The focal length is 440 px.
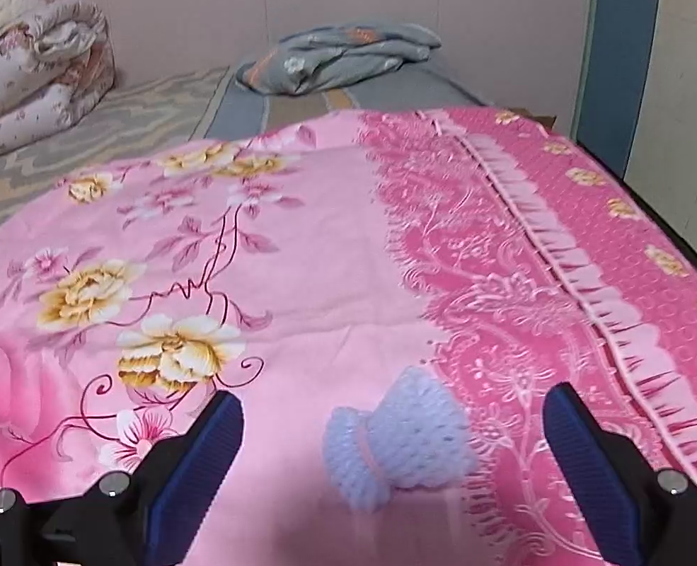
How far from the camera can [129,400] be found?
0.263 m

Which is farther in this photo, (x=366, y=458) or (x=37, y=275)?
(x=37, y=275)

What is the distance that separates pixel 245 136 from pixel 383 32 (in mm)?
596

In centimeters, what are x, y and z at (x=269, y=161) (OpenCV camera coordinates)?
(-10.6, -15.9, 55.2)

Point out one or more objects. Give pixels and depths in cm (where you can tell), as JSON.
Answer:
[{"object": "pale blue foam fruit net", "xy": [394, 445]}, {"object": "folded quilt", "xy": [16, 72]}, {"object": "pink floral bedspread", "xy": [264, 292], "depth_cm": 34.5}]

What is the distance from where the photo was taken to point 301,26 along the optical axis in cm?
132.2

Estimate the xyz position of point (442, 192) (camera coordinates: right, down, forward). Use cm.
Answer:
(9.9, -9.7, 44.8)

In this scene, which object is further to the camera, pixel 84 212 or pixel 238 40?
pixel 238 40

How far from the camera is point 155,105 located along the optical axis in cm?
107.0

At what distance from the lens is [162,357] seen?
291 mm

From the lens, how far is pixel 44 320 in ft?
1.074

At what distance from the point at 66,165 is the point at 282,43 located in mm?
590

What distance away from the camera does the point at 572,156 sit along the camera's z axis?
52.9 centimetres

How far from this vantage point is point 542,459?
0.711 feet

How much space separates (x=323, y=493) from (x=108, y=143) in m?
0.957

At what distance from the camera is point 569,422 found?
0.303 ft

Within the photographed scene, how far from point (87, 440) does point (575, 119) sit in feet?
6.198

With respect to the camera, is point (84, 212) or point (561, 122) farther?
point (561, 122)
